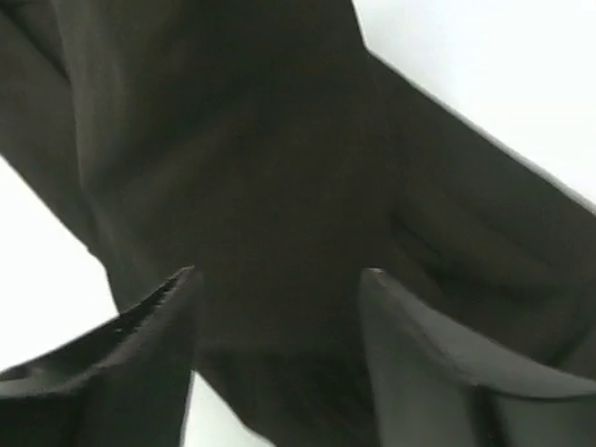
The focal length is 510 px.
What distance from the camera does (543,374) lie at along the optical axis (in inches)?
3.09

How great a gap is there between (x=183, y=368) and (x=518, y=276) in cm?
28.6

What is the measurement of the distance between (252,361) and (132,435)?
25.7cm

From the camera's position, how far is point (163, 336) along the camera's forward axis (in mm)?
109

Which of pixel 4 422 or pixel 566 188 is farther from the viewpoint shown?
pixel 566 188

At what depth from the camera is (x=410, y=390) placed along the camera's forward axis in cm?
10.1

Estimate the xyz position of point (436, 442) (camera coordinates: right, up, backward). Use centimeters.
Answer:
(2.3, -3.6, -8.5)

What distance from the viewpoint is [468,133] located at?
0.386 metres

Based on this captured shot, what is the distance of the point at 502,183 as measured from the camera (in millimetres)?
372

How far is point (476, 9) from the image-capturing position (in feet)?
1.399

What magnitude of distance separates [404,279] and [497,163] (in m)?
0.114

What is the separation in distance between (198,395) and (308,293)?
110 millimetres

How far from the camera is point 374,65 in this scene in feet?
1.336

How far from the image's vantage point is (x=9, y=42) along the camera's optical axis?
417 millimetres

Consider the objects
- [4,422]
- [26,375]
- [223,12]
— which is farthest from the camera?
[223,12]

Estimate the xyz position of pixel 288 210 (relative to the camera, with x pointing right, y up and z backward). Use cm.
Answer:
(-0.5, 0.8, -28.3)

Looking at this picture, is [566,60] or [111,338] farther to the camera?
[566,60]

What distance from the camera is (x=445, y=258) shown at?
0.355 m

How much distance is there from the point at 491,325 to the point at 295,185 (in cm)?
17.0

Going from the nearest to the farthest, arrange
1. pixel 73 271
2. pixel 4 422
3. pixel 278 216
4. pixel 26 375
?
1. pixel 4 422
2. pixel 26 375
3. pixel 278 216
4. pixel 73 271

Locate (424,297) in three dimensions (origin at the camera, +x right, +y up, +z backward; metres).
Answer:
(0.085, -0.049, -0.348)

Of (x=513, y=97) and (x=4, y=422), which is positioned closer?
(x=4, y=422)

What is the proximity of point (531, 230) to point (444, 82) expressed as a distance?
0.133 m
